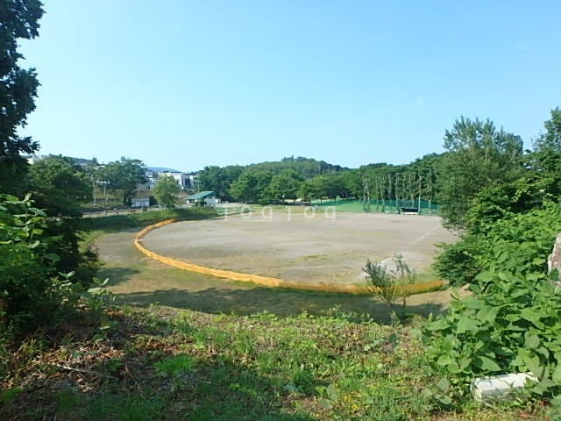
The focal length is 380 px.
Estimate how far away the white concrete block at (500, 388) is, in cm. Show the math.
Opposite edges: (471, 389), (538, 380)
True span ≈ 40.2 cm
Span in pixels = sqrt((538 - 471)^2 + (389 - 380)^2) = 68 px
Distance from the camera = focal length * true span / span in pixels = 380 * 40.2 / 68 = 224.6 cm
